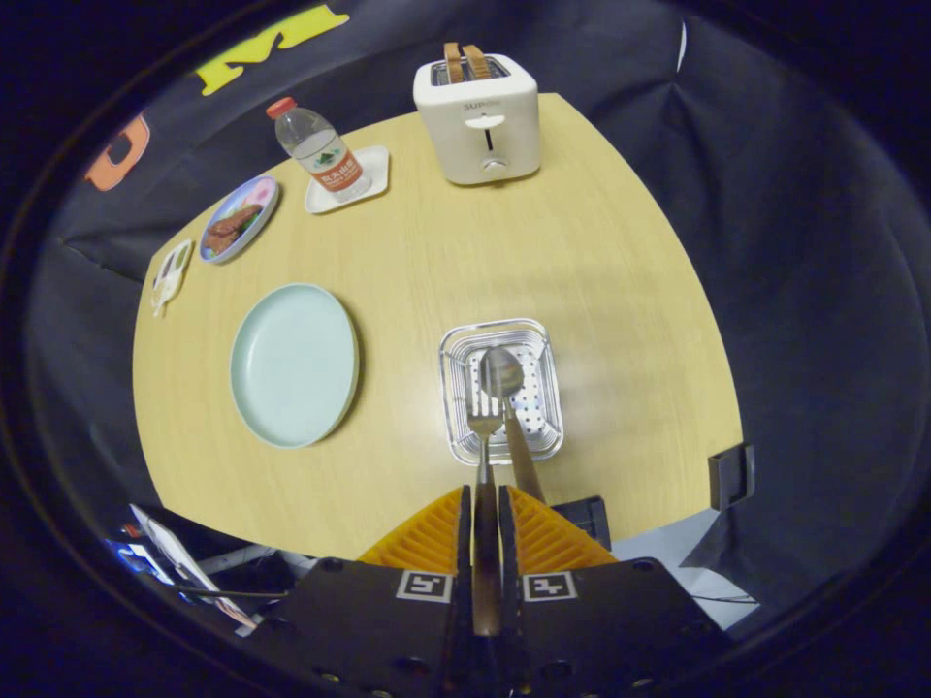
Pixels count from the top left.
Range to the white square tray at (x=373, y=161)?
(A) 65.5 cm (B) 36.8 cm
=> (B) 36.8 cm
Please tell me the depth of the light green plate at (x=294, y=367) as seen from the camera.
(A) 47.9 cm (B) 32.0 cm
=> (B) 32.0 cm
